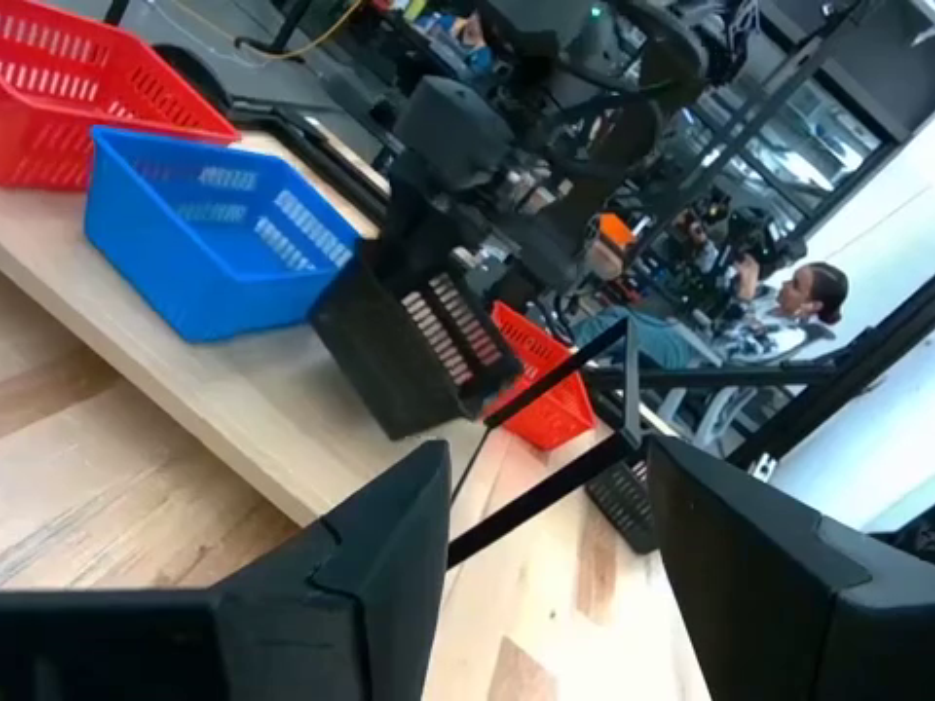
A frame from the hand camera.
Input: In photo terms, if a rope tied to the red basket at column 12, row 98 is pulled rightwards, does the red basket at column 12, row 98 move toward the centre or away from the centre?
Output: toward the centre
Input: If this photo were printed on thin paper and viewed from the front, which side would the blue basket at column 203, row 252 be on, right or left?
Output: left
